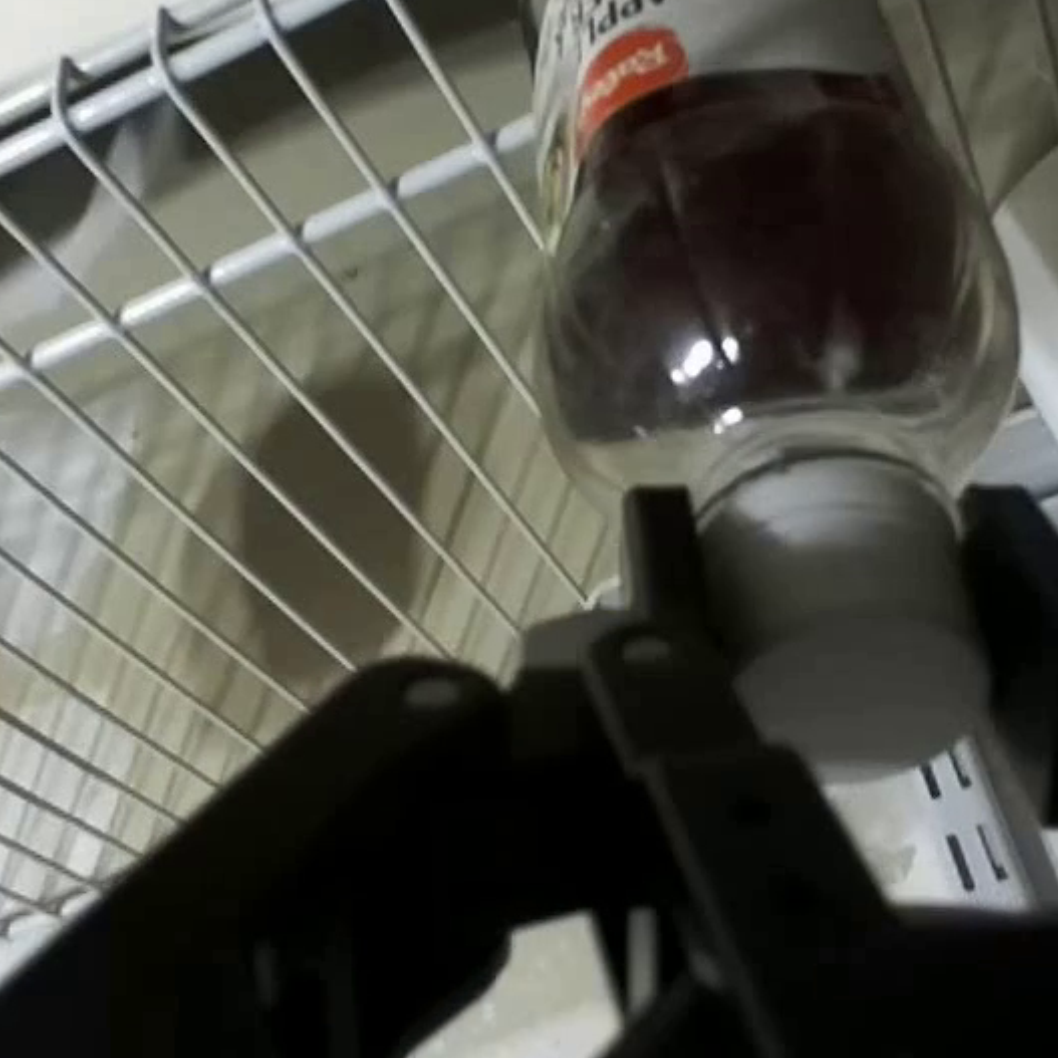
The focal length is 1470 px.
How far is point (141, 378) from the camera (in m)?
0.365
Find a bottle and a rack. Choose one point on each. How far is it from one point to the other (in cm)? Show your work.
Bottle: at (777, 318), depth ≈ 17.0 cm
Rack: at (65, 504), depth ≈ 39.6 cm
Gap in the image plane ≈ 16.4 cm
Depth gap = 39.6 − 17.0 = 22.6 cm
Straight-line distance = √(gap in the image plane² + depth gap²) = √(16.4² + 22.6²) = 27.9 cm
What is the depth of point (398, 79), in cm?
31.7
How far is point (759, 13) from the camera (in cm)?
20.0
